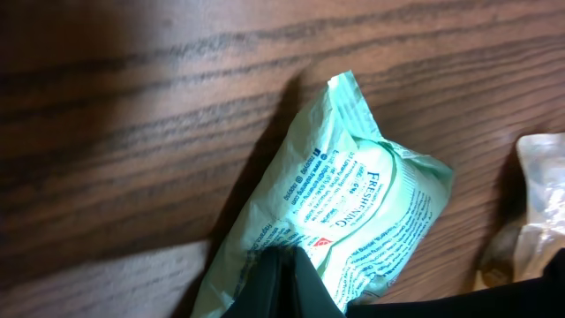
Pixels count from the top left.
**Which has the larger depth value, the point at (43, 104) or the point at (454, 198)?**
the point at (454, 198)

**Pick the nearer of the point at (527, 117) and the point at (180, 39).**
the point at (180, 39)

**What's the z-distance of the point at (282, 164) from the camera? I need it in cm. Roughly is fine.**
~8 cm

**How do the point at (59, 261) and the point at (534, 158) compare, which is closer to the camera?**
the point at (59, 261)

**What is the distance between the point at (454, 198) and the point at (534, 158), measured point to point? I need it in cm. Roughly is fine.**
~7 cm

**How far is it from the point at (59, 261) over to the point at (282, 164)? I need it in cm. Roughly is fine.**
~7 cm

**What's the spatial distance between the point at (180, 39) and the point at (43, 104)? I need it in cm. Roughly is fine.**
~3 cm

